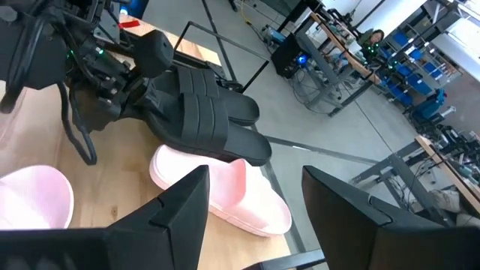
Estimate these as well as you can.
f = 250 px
| side offset the black slide at (187, 121) | Left 9.3 cm |
| the pink slide at (247, 203) above/below tool axis (wrist cam) | Down 17.0 cm |
